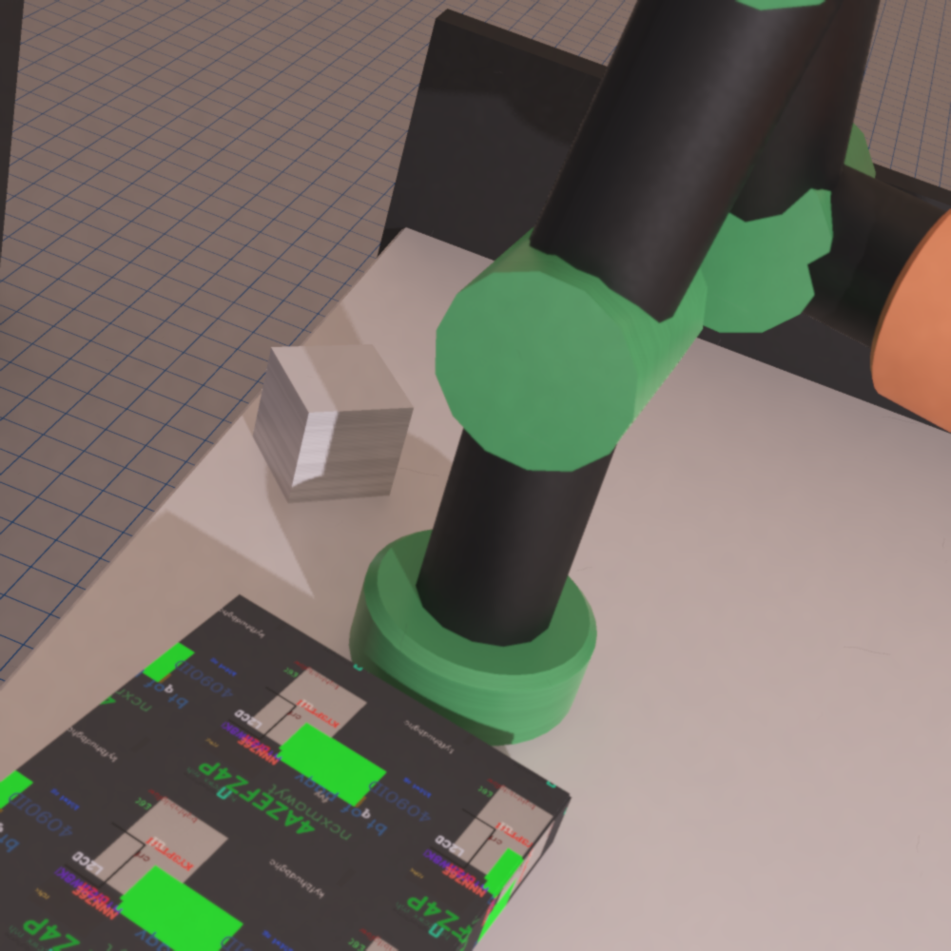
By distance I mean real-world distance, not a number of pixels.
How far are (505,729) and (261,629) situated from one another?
9.2 centimetres

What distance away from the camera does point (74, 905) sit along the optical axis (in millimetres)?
439

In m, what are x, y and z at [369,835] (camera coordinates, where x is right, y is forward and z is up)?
(-0.033, 0.486, -0.111)

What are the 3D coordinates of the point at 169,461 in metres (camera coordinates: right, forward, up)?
(-0.351, 1.818, 0.016)

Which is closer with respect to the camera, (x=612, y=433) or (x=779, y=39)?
(x=779, y=39)

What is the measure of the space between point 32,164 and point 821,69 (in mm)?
2013

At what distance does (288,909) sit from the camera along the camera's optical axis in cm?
45.6

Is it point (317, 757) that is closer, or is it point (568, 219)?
point (568, 219)

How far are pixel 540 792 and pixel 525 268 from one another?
173 mm

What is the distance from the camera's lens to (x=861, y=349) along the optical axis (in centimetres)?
82.7

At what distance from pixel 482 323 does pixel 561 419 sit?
0.04 metres

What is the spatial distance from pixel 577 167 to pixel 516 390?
0.229 ft

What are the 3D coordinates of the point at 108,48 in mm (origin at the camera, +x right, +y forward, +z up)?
(-622, 2683, 724)

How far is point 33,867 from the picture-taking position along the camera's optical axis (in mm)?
446

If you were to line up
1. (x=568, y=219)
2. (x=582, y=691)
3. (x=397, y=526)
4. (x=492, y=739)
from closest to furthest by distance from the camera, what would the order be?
(x=568, y=219) → (x=492, y=739) → (x=582, y=691) → (x=397, y=526)

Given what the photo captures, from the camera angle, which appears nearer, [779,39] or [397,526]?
[779,39]

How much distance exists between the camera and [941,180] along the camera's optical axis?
318.7cm

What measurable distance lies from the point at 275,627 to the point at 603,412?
15.0 cm

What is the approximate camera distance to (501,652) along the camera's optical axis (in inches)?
21.74

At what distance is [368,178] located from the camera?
253.7cm

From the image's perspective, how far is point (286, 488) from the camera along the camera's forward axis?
0.65m

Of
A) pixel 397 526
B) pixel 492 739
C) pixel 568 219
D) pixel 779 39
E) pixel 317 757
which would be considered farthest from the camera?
pixel 397 526

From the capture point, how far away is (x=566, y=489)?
516mm
